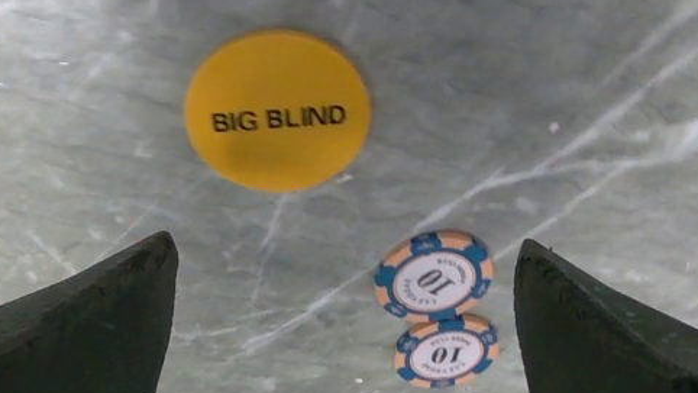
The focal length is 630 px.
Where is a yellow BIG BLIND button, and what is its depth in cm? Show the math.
Location: (275, 97)
Edge pixels: (184, 110), (369, 110)
Size in the image = 369 - 184 = 185 px
Real size ≈ 4.8 cm
Distance from the camera = focal length × real size / size in the image = 630 × 4.8 / 185 = 16.3 cm
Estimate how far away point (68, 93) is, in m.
0.157
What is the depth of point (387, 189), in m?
0.187
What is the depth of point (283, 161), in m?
0.173
